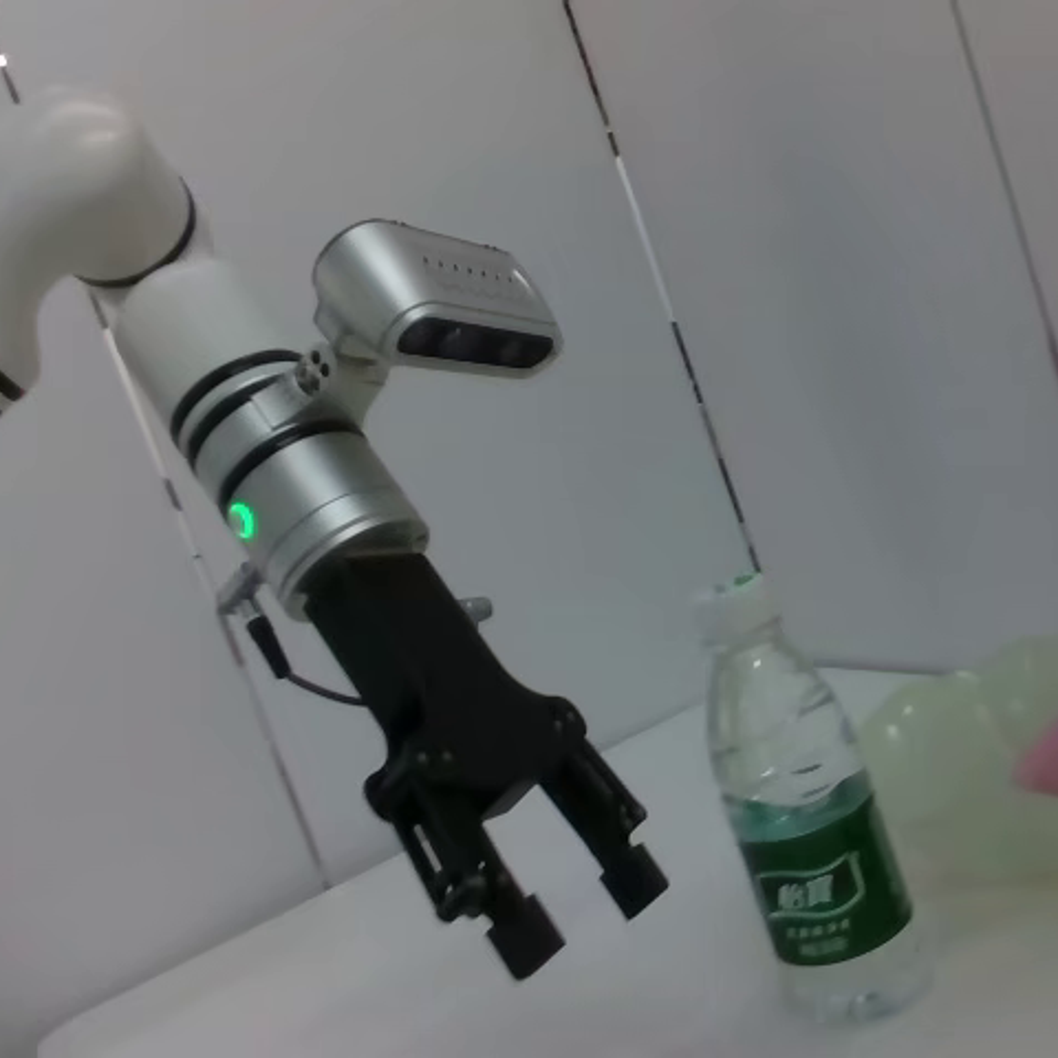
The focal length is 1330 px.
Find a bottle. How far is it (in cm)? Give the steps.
Position in the image: (796, 792)
Endpoints: (732, 823), (868, 776)
Size in the image = sqrt((868 - 732)^2 + (823 - 776)^2) = 144 px
Actual size: about 5.7 cm
Distance from the camera = focal length * actual size / size in the image = 1330 * 5.7 / 144 = 52.6 cm
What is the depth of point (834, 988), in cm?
52.7
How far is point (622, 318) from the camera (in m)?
1.058
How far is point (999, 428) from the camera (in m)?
0.797
